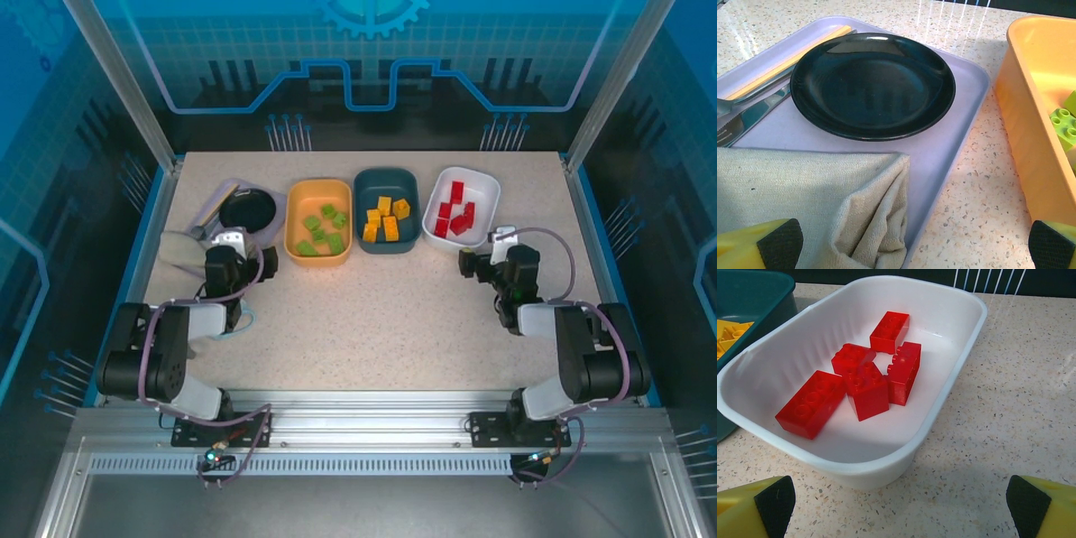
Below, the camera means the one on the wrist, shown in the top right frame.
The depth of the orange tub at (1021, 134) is 0.182 meters.
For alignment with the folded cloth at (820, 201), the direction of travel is left.
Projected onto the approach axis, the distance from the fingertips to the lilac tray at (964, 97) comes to 0.176 meters.
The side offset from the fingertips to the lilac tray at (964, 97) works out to 0.050 meters right.
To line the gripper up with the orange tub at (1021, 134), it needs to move 0.082 meters right.
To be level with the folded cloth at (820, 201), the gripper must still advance 0.049 meters.
